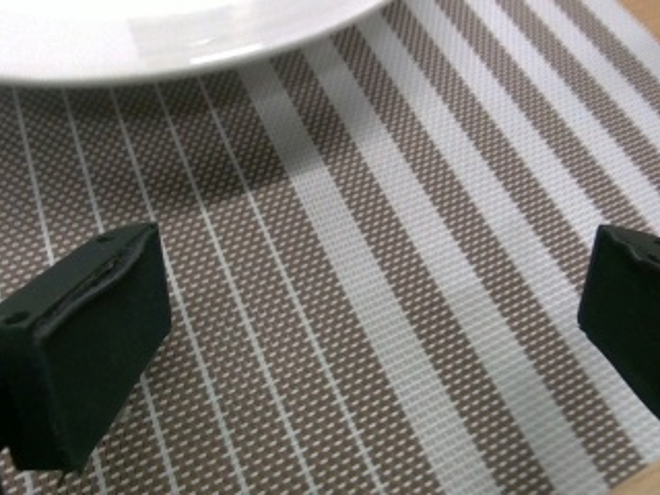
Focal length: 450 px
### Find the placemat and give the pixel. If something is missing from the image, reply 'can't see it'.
[374, 207]

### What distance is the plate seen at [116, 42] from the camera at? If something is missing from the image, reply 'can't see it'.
Close to 10.3 cm.

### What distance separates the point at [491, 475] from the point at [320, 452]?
About 3.8 cm, straight-line.

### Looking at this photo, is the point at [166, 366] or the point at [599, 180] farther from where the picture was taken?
I think the point at [599, 180].

